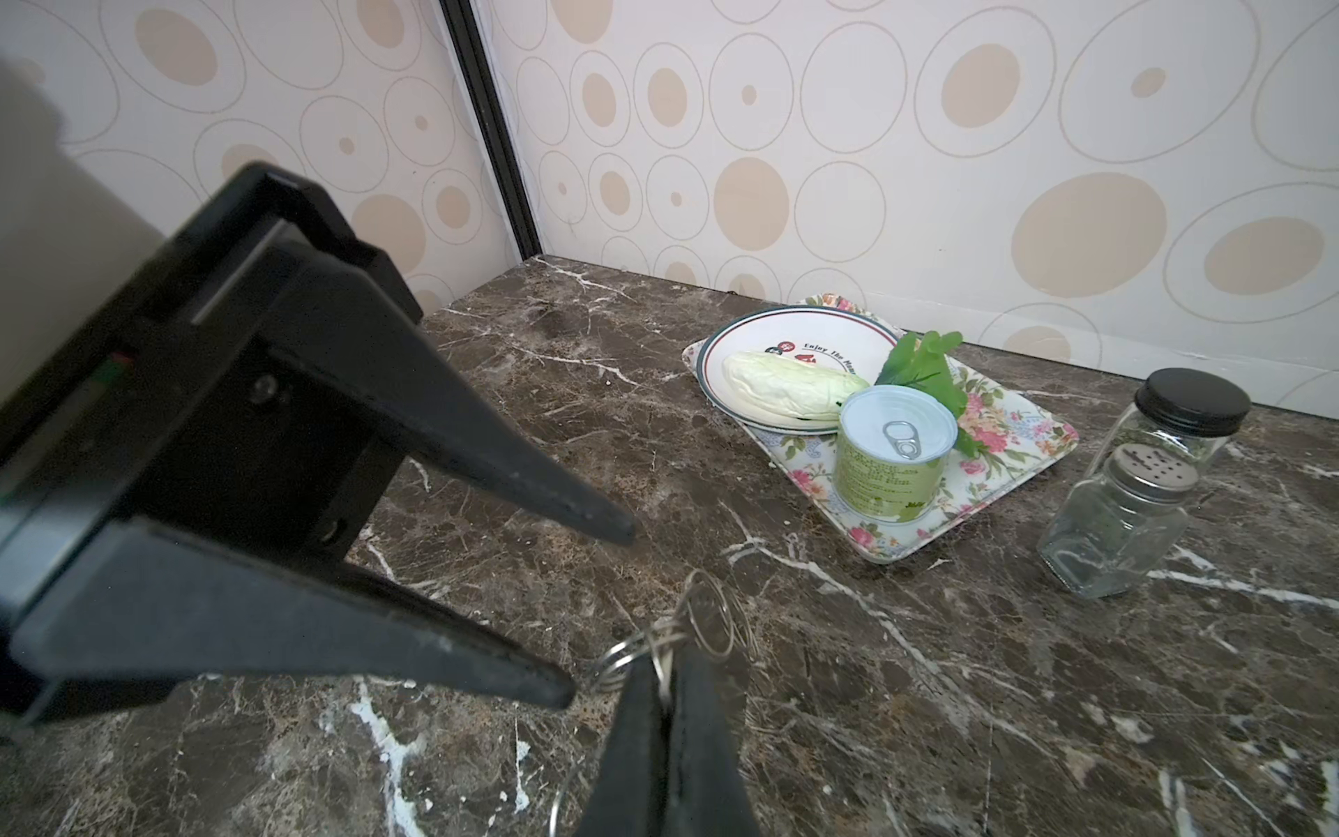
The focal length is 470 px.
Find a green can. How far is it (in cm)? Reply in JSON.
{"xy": [895, 428], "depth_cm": 32.3}
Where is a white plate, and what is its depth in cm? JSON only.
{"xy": [830, 338], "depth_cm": 49.6}
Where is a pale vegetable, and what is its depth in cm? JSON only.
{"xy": [792, 388], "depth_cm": 39.3}
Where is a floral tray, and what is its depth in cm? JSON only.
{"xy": [1025, 437], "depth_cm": 38.2}
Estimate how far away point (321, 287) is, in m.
0.089
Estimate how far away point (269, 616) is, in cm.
7.5
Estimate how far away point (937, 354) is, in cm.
31.7
